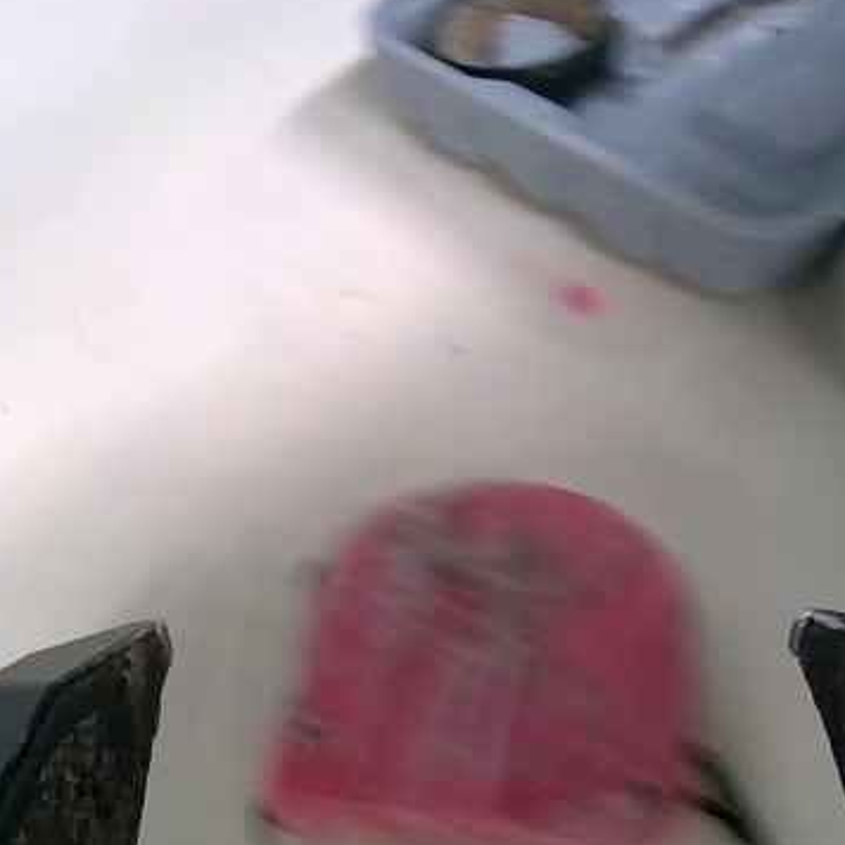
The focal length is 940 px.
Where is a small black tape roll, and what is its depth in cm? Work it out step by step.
Position in the image: (461, 41)
Opposite edges: (428, 42), (611, 42)
Apparent span = 611 − 428 = 183 px
True span ≈ 4.1 cm
Depth = focal length × true span ÷ apparent span = 940 × 4.1 ÷ 183 = 21.1 cm
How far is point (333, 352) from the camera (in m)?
0.18
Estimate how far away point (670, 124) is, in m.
0.19
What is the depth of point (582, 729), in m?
0.13
